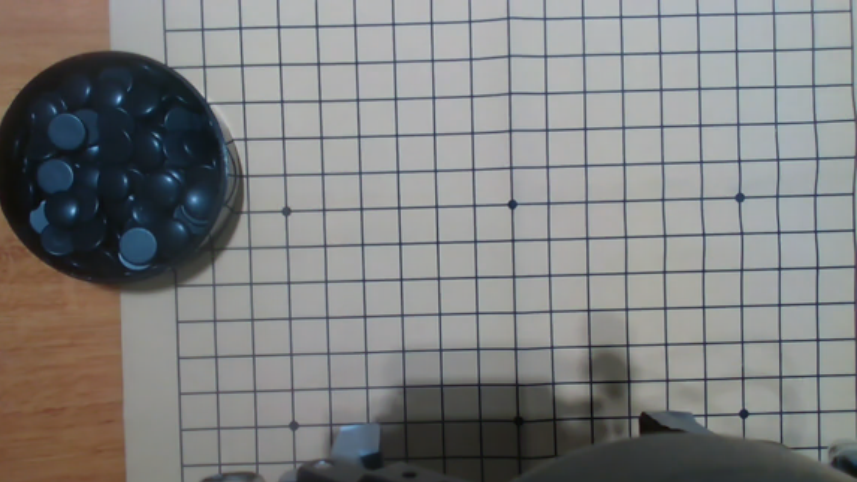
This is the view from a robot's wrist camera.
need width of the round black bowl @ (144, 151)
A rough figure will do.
13 centimeters

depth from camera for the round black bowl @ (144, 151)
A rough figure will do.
39 centimeters

